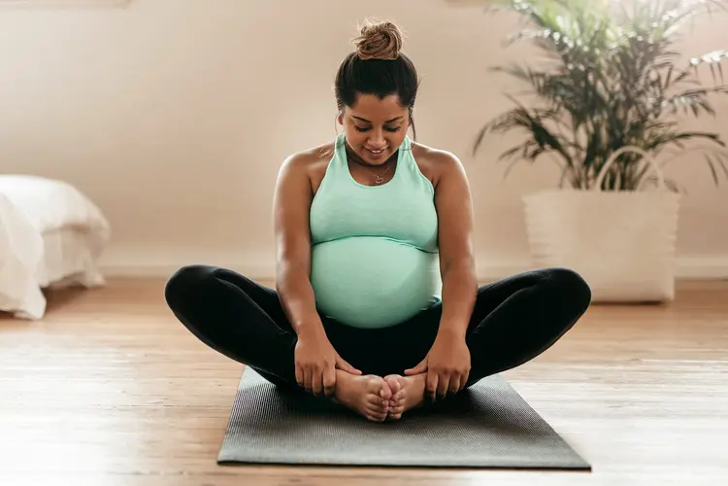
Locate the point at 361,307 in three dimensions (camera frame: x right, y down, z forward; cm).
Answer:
(0, 11, 153)

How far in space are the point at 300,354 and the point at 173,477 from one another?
300 mm

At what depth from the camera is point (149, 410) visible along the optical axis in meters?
1.49

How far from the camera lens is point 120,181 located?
133 inches

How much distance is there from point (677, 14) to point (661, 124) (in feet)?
1.18

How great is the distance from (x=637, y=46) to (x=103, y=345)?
1856mm

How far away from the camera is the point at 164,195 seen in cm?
337

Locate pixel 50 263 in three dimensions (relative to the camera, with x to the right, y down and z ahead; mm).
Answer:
(-987, 66, 2744)

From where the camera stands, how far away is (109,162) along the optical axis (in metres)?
3.36

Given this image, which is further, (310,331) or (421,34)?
(421,34)

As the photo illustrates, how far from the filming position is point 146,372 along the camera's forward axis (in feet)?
5.90

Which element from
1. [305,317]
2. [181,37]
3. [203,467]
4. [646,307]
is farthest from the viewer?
[181,37]

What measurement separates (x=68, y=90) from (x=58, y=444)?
2310 mm

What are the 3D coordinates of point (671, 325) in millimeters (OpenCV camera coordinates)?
(855, 228, 2422)

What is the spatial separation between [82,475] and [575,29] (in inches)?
87.3

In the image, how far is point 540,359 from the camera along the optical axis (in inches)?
77.9

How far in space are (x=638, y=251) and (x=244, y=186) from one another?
148 centimetres

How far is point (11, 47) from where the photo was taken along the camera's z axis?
10.8 ft

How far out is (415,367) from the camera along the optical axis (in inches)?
54.8

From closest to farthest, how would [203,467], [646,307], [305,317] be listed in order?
1. [203,467]
2. [305,317]
3. [646,307]

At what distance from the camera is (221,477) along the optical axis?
114 cm

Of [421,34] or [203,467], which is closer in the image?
[203,467]

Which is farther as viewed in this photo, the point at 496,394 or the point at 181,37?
the point at 181,37
